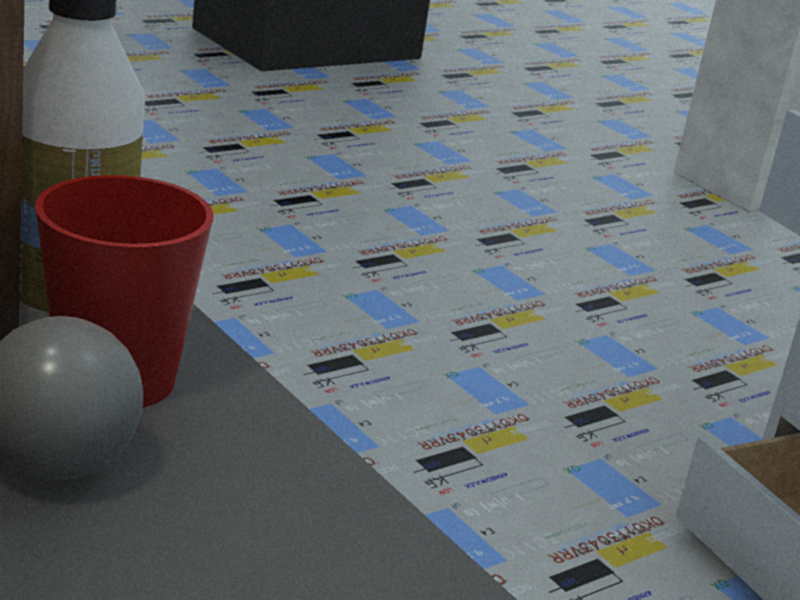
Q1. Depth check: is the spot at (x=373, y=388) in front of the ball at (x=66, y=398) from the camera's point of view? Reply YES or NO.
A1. NO

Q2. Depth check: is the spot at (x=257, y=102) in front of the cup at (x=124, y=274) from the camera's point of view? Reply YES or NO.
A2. NO

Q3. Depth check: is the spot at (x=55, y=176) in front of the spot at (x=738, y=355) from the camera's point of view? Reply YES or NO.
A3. YES

